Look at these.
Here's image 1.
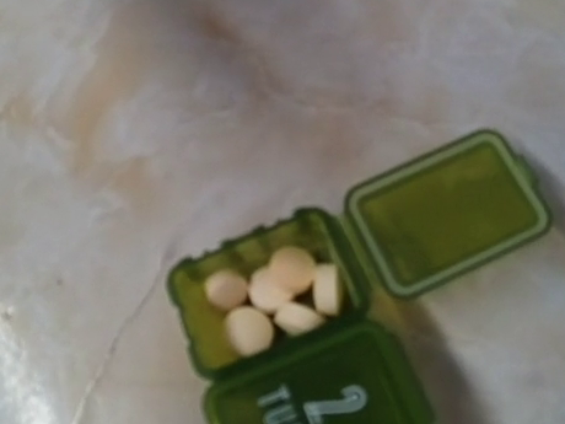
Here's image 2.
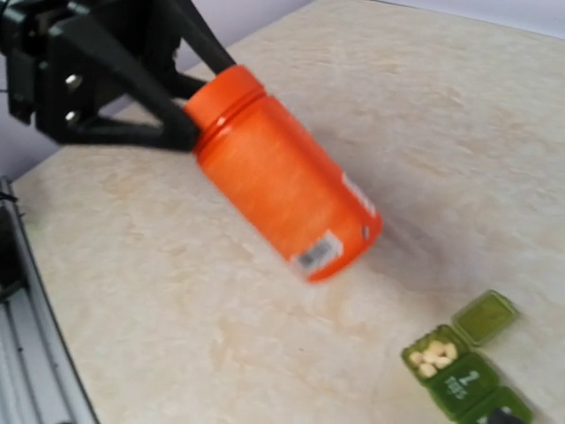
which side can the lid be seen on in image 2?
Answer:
Right.
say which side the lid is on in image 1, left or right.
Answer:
Right.
